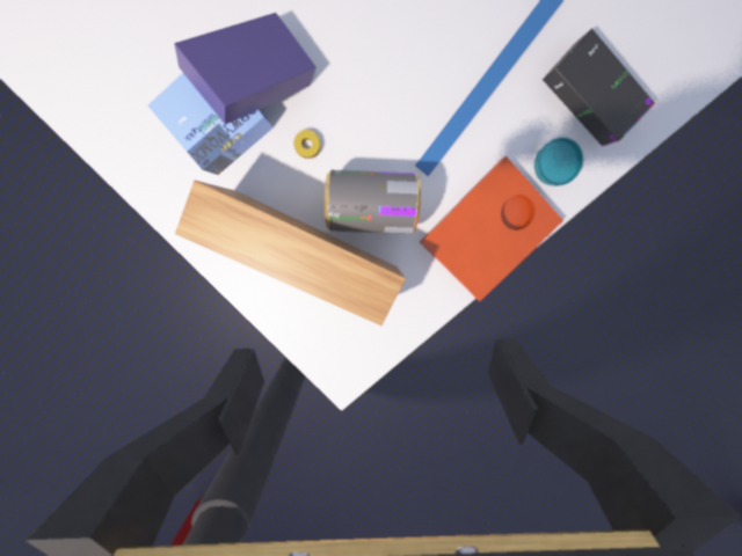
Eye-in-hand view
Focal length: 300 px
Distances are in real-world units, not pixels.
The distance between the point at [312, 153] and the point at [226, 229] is 0.15 m.
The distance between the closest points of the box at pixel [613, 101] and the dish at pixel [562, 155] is 0.03 m.
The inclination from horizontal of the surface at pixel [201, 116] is 0 deg.
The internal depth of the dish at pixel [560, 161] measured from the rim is 0.01 m.
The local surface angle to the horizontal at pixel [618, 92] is 0 deg.
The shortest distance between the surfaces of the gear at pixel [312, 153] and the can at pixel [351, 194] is 0.04 m.
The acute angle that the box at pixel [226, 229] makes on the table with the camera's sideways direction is 25 deg.
